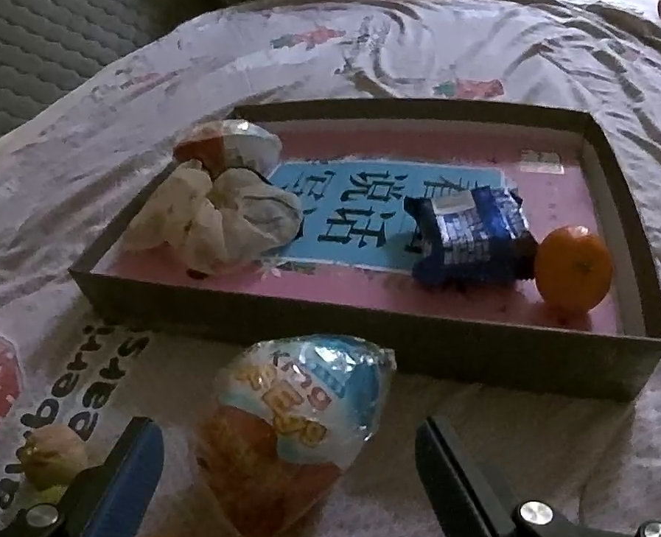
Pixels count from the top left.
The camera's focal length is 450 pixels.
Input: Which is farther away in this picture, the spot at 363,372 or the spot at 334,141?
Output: the spot at 334,141
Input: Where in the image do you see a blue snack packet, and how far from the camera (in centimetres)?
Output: 470,236, 20 cm
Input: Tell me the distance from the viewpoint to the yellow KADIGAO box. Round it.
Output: yellow KADIGAO box not found
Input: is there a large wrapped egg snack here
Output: yes
